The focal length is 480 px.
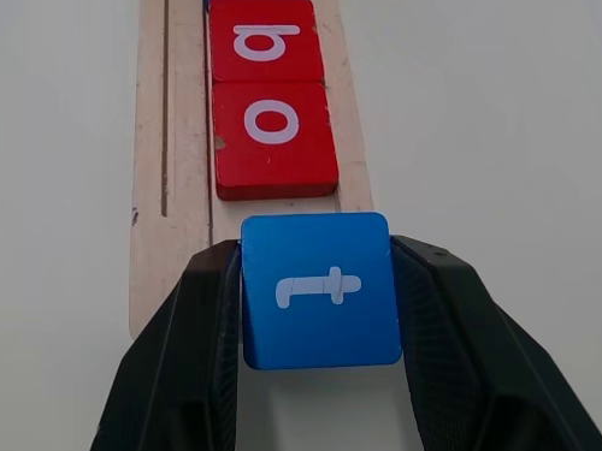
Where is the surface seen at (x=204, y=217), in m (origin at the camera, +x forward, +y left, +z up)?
(0.111, 0.023, 0.002)

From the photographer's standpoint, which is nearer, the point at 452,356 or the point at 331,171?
the point at 452,356

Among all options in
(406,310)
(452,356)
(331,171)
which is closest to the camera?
(452,356)

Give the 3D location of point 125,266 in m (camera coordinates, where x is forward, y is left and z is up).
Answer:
(0.111, 0.042, -0.010)

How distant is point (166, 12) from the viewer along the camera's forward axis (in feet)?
0.422

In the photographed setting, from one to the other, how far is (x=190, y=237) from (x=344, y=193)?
0.131 feet

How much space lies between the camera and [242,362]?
10.6cm

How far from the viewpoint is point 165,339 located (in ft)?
0.220

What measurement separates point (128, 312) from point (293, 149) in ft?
0.178

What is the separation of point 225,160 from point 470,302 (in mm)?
63

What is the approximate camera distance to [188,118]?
119 mm

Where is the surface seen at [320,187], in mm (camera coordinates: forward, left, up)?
(115, -5, 9)

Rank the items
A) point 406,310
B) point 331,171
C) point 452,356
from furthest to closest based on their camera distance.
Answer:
point 331,171, point 406,310, point 452,356

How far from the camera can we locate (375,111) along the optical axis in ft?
0.448

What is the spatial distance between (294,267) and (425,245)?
0.026m

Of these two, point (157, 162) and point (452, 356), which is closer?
point (452, 356)

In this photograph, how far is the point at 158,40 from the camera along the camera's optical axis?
0.125m

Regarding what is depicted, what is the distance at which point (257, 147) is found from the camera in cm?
11.3

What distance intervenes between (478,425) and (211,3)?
117mm

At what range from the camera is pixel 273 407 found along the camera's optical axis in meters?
0.106

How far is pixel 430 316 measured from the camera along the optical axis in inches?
3.11

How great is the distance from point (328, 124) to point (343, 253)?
0.042m
